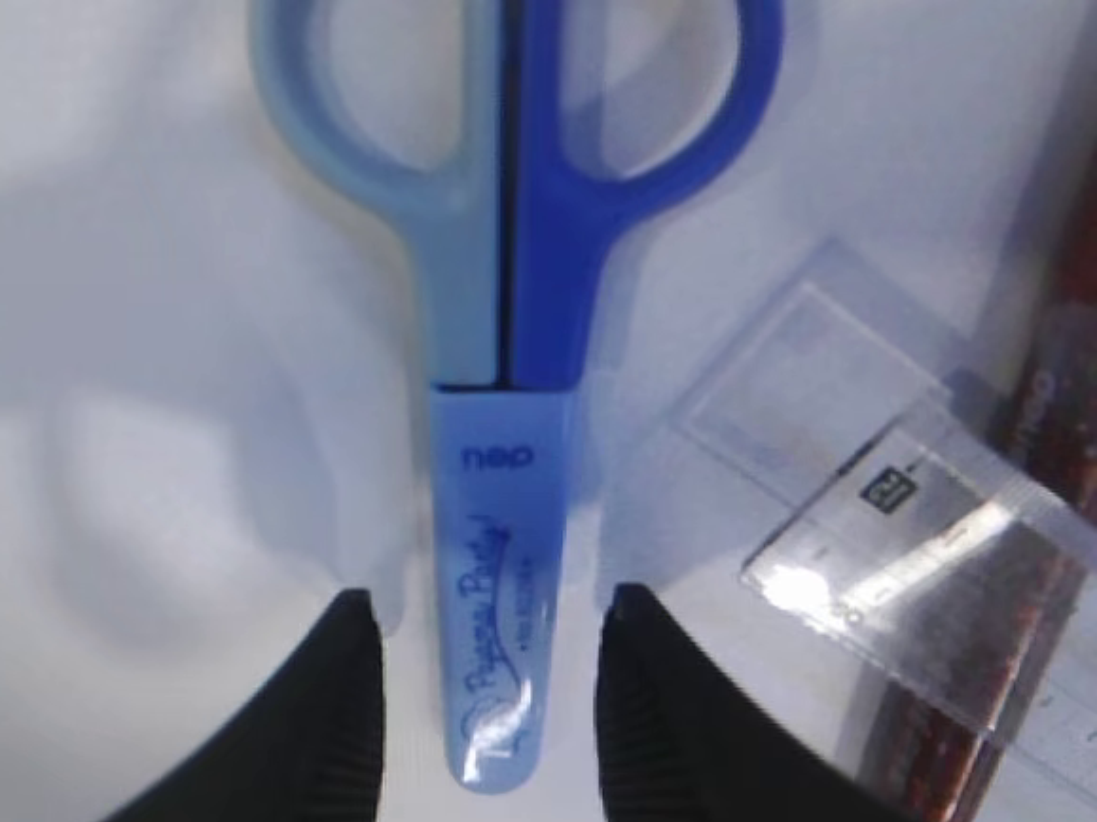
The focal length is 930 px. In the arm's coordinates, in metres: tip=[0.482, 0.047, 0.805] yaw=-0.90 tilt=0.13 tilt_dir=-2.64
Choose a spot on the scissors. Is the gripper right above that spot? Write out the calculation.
Scissors: at (501, 419)
Where the gripper would land: (485, 605)
Offset right in the image ≈ 0.002 m
Offset up in the image ≈ 0.028 m
Image right, in the arm's axes = (cos(yaw), sin(yaw)) = (cos(-0.90), sin(-0.90)) = (0.622, -0.783)
Image up, in the arm's axes = (-sin(yaw), cos(yaw)) = (0.783, 0.622)
Move = offset right × image right + offset up × image up = 0.002 × (0.622, -0.783) + 0.028 × (0.783, 0.622) = (0.023, 0.016) m
Target = tip + move = (0.482, 0.047) + (0.023, 0.016) = (0.505, 0.063) m
Length of the move = √(0.023² + 0.016²) = 0.028 m
Lined up (within 0.02 m)? 0.028 ≥ 0.02, so no
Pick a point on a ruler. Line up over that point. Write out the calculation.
Ruler: at (917, 550)
Where the gripper would land: (485, 605)
Offset right in the image ≈ 0.051 m
Offset up in the image ≈ 0.016 m
Image right, in the arm's axes = (cos(yaw), sin(yaw)) = (cos(-0.90), sin(-0.90)) = (0.622, -0.783)
Image up, in the arm's axes = (-sin(yaw), cos(yaw)) = (0.783, 0.622)
Move = offset right × image right + offset up × image up = 0.051 × (0.622, -0.783) + 0.016 × (0.783, 0.622) = (0.044, -0.030) m
Target = tip + move = (0.482, 0.047) + (0.044, -0.030) = (0.526, 0.017) m
Length of the move = √(0.044² + (-0.030)²) = 0.053 m
Lined up to begin with (within 0.02 m)? 0.053 ≥ 0.02, so no
